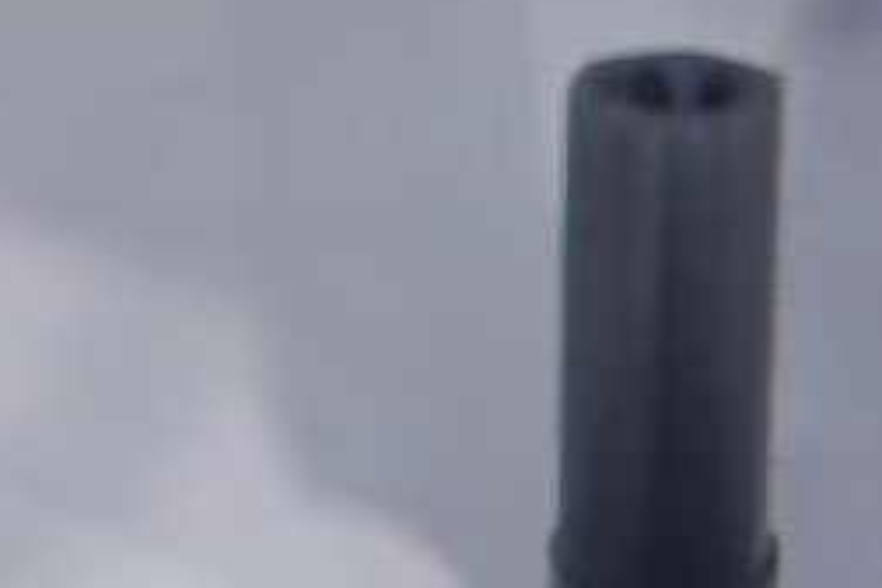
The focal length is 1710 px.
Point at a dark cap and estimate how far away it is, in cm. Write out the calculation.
Pixel: (659, 358)
Edges: (565, 346), (771, 350)
Size in pixels = sqrt((771 - 565)**2 + (350 - 346)**2) = 206 px
True size ~ 1.2 cm
Distance from the camera = focal length * true size / size in pixels = 1710 * 1.2 / 206 = 10.0 cm
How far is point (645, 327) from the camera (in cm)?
9.5
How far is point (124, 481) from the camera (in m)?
0.129
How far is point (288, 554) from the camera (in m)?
0.132
